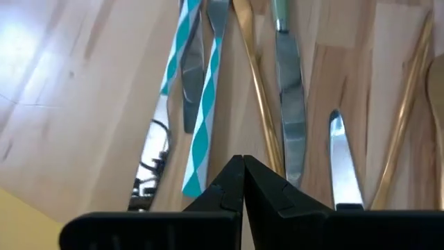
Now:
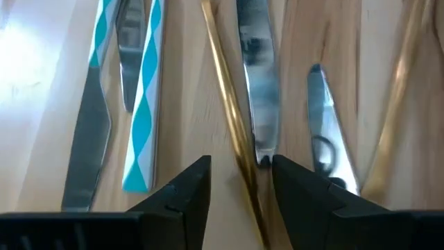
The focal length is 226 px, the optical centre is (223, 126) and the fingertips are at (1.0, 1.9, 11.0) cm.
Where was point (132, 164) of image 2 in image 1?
[191, 175]
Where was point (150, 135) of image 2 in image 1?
[206, 154]
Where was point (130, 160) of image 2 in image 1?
[190, 171]
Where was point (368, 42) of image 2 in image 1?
[377, 98]
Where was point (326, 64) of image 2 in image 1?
[343, 111]
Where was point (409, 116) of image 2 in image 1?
[406, 158]
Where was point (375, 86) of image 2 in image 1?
[382, 133]
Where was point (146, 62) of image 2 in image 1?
[205, 98]
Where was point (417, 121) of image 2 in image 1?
[412, 163]
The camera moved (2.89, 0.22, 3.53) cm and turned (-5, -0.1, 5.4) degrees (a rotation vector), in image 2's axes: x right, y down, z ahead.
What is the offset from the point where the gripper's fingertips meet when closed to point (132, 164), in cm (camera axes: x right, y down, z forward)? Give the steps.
Match in image 1: (191, 175)
Lens distortion: small
With the camera's turn undone = (191, 175) rotated by (5, 0.1, -5.4) degrees = (196, 157)
Disparity in x = 196 − 132 = 64 px
Pixels from centre = 196 − 223 = -27 px
Depth = (focal length × move right − pixels from centre × move ahead) / disparity = (226 × 2.89 − (-27) × 3.53) / 64 = (653.14 − (-95.31)) / 64 = 748.45 / 64 = 11.7 cm
Right of the camera = (x − centre x) × depth / focal length = (132 − 223) × 11.7 / 226 = -4.7 cm
Down from the camera = (y − centre y) × depth / focal length = (164 − 126) × 11.7 / 226 = 2.0 cm
Offset = (right, down, depth) − fingertips = (-4.7, 2.0, 11.7) − (1.0, 1.9, 11.0) = (-5.7, 0.1, 0.7) cm
Between the fingers? no
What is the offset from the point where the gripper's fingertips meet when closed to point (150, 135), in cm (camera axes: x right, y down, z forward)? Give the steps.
Match in image 1: (206, 154)
Lens distortion: small
With the camera's turn undone = (206, 154) rotated by (5, 0.1, -5.4) degrees = (208, 136)
Disparity in x = 208 − 150 = 58 px
Pixels from centre = 208 − 223 = -15 px
Depth = (focal length × move right − pixels from centre × move ahead) / disparity = (226 × 2.89 − (-15) × 3.53) / 58 = (653.14 − (-52.95)) / 58 = 706.09 / 58 = 12.2 cm
Right of the camera = (x − centre x) × depth / focal length = (150 − 223) × 12.2 / 226 = -3.9 cm
Down from the camera = (y − centre y) × depth / focal length = (135 − 126) × 12.2 / 226 = 0.5 cm
Offset = (right, down, depth) − fingertips = (-3.9, 0.5, 12.2) − (1.0, 1.9, 11.0) = (-4.9, -1.4, 1.2) cm
Between the fingers? no
